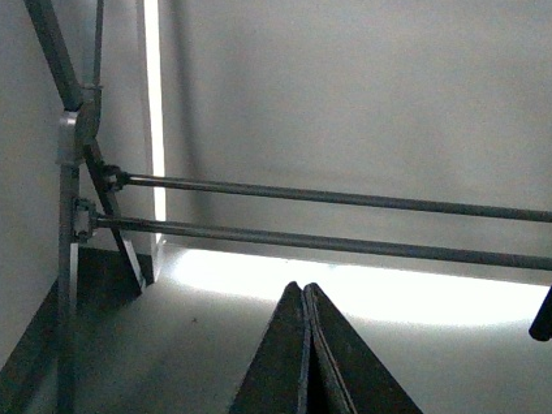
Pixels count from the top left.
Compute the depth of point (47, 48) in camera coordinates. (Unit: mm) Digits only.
793
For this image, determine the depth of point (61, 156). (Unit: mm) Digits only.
917
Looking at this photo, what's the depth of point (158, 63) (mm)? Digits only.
1290
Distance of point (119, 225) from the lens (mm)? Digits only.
1026
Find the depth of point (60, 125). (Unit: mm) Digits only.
897
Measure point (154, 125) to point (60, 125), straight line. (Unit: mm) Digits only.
474
